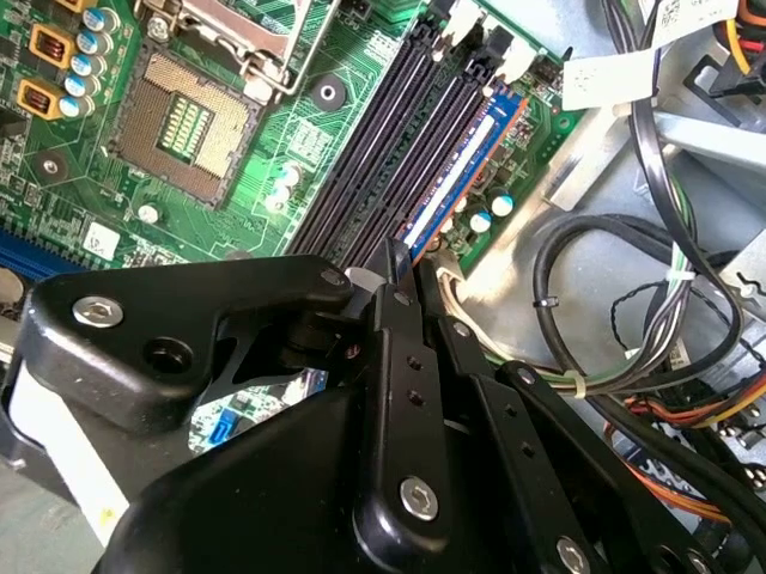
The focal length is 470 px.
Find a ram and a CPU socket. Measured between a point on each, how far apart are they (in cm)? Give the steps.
Ram: pixel (468, 173), depth ≈ 16.4 cm
CPU socket: pixel (181, 126), depth ≈ 16.6 cm
Gap across the image ≈ 10.2 cm
Depth gap = 16.6 − 16.4 = 0.2 cm
Straight-line distance = √(gap across the image² + depth gap²) = √(10.2² + 0.2²) = 10.2 cm
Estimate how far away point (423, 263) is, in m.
0.15
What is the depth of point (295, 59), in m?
0.15
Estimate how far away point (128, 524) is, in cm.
5.1
